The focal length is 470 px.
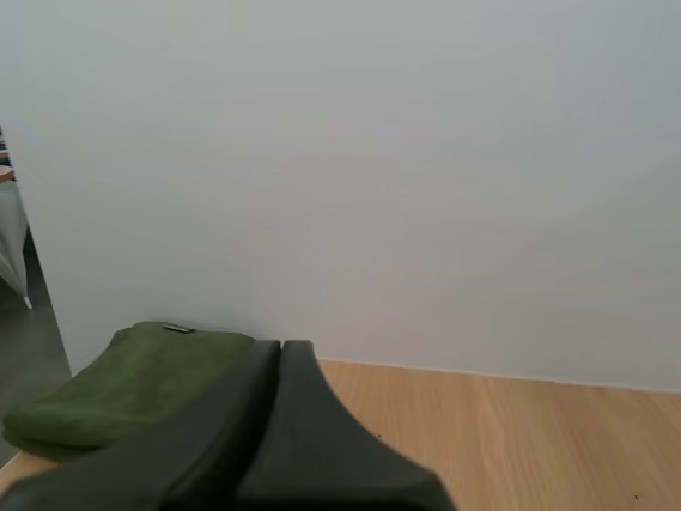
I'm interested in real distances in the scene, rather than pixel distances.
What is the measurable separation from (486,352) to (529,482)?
0.153m

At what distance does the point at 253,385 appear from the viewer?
91mm

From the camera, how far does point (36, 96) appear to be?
48.3cm

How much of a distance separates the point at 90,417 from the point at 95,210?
0.244 m

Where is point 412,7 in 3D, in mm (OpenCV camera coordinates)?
(61, -213, 392)

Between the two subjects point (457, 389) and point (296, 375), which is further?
point (457, 389)

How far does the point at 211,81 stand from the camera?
44.6 cm

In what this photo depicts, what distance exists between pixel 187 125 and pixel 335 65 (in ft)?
0.541

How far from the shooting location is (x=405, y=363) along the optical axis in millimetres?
549

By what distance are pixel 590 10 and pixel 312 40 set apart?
23.4 cm

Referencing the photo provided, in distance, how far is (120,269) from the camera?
1.847ft

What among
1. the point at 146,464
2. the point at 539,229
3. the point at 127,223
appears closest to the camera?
the point at 146,464

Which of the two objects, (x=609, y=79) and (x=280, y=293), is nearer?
(x=609, y=79)

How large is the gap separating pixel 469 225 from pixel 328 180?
0.492 ft

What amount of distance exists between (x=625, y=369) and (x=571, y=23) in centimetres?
35.8

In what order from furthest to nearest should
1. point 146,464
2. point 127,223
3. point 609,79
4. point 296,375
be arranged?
point 127,223 > point 609,79 > point 296,375 > point 146,464

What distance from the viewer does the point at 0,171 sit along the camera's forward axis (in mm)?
1816

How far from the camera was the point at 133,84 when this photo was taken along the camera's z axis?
46.0 centimetres

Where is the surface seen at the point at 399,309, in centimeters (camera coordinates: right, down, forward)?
(6.5, 6.0, 52.1)

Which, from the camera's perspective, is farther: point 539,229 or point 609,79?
point 539,229

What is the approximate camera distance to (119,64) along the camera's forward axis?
1.487 feet

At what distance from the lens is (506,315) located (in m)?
0.503

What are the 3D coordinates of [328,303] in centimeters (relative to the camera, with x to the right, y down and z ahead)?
(-1.4, 5.4, 53.3)
